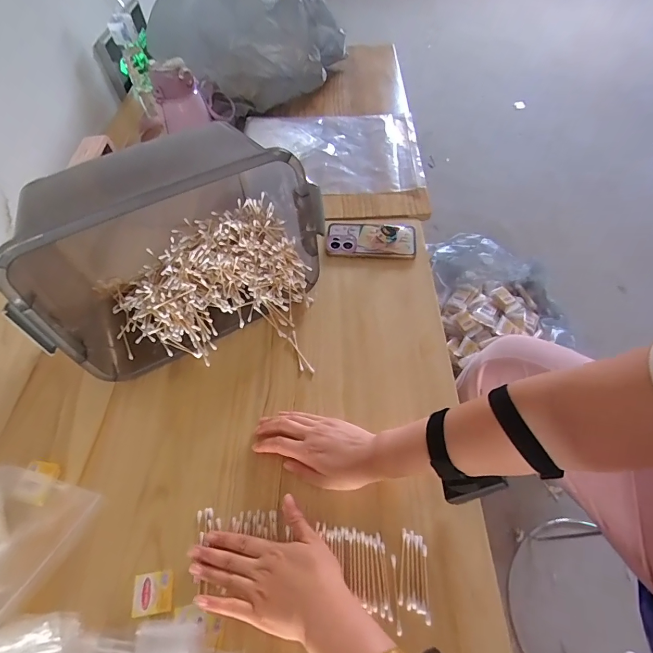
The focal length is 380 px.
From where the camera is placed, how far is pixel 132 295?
0.631 meters

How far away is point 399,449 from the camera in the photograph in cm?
43.1

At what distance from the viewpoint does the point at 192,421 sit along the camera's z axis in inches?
21.04

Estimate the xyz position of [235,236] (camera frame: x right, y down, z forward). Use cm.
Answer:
(-15.0, -15.0, 62.9)

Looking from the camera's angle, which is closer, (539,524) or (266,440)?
(266,440)

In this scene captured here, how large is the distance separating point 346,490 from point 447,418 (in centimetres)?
15.9

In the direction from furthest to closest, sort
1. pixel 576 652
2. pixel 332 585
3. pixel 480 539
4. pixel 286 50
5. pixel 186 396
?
pixel 286 50
pixel 576 652
pixel 186 396
pixel 480 539
pixel 332 585

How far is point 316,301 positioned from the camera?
64.0cm

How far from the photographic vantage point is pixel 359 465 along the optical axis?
453mm

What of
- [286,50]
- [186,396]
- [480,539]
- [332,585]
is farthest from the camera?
[286,50]

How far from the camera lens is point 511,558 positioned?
86.8cm

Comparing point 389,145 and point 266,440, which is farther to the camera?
point 389,145

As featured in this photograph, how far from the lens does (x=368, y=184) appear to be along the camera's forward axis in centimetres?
80.4

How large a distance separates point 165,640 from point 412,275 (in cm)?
58.1

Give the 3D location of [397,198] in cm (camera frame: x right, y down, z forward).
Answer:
(14.1, -25.3, 74.7)

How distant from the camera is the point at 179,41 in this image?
0.988m

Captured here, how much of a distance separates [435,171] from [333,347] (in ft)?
4.456

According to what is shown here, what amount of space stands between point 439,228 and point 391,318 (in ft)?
3.345

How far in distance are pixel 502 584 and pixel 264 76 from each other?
4.438 feet

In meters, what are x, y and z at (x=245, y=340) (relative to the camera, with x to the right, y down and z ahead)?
(-0.127, 0.021, 0.595)

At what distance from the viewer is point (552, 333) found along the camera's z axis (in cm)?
99.7

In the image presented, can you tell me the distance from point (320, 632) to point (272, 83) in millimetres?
1149

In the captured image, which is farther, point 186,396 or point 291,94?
point 291,94
